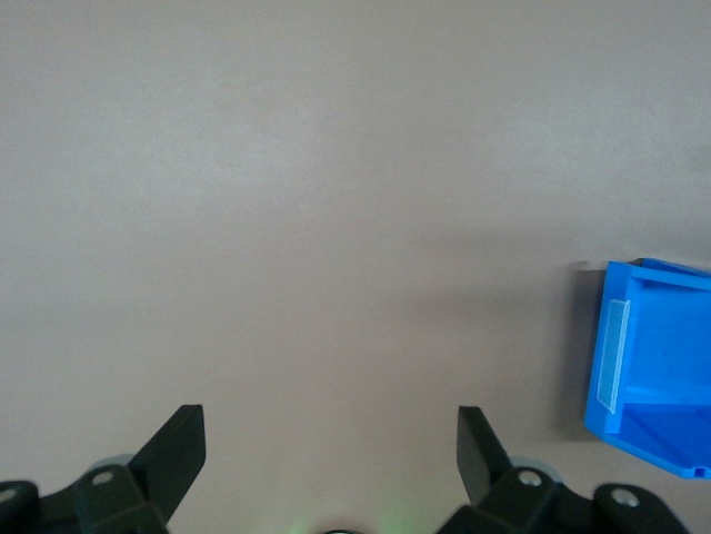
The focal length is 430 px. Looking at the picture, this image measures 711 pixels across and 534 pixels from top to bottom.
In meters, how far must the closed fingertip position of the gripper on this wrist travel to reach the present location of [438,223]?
0.43

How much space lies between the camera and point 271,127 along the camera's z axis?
1.795 feet

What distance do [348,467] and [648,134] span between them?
60.4 cm

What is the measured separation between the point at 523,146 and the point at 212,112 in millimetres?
397

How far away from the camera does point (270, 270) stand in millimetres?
580

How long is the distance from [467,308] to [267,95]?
0.38 m

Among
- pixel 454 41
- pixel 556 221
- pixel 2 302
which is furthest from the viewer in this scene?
pixel 2 302

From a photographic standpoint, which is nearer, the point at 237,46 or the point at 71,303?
the point at 237,46

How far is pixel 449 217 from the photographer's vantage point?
1.842ft

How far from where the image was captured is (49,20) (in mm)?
530

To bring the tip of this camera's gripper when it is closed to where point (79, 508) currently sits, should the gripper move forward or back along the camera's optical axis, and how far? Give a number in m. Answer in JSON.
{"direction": "back", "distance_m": 0.066}

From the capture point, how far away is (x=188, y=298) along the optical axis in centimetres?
58.9

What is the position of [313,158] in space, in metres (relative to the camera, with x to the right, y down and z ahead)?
(-0.058, -0.145, 0.553)

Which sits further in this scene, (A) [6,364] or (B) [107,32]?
(A) [6,364]

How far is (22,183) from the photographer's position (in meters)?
0.56

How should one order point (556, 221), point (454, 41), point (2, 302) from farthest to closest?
point (2, 302) → point (556, 221) → point (454, 41)

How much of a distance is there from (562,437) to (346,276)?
386 millimetres

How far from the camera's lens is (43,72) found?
541 millimetres

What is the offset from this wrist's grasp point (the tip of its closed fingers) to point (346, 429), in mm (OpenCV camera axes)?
(-8, 165, 455)

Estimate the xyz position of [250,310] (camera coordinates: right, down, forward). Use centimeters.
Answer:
(-14.9, 5.4, 59.1)

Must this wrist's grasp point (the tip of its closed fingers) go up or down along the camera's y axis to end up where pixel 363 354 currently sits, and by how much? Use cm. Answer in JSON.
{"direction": "down", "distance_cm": 5.2}

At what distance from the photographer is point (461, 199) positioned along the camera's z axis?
0.56m

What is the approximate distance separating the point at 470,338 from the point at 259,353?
29.3cm

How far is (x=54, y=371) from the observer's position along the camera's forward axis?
611 mm

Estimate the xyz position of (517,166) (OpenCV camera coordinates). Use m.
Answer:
(0.202, -0.134, 0.547)

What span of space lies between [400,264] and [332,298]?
10.3cm

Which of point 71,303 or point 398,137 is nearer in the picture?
point 398,137
